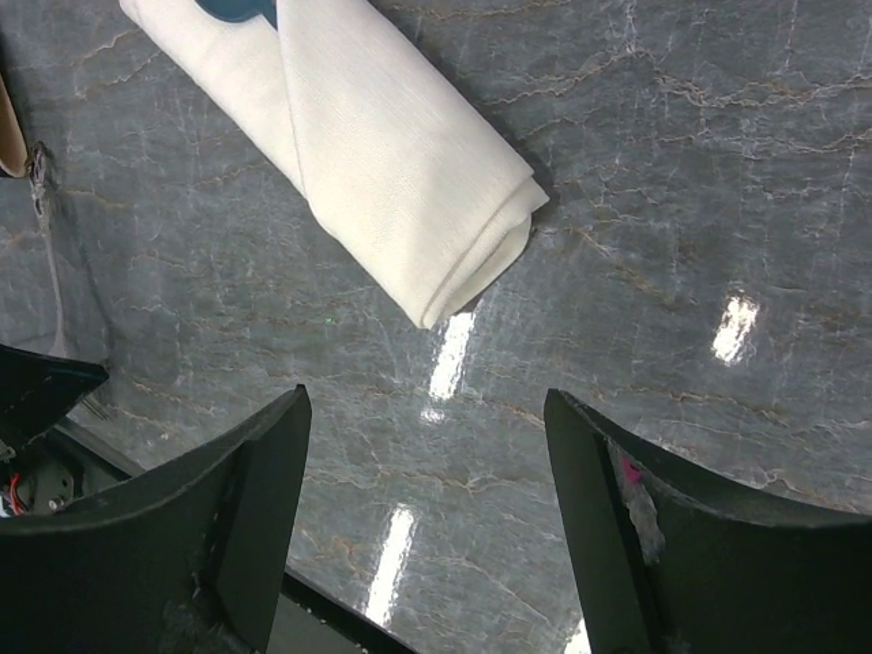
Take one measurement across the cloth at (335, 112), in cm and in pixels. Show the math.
Physical size ≈ 8.4 cm
Edge pixels: (279, 167), (409, 43)
Size in the image = sqrt((409 - 279)^2 + (167 - 43)^2) = 180 px
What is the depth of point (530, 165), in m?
0.230
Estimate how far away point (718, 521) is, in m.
0.061
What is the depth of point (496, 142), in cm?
21.7
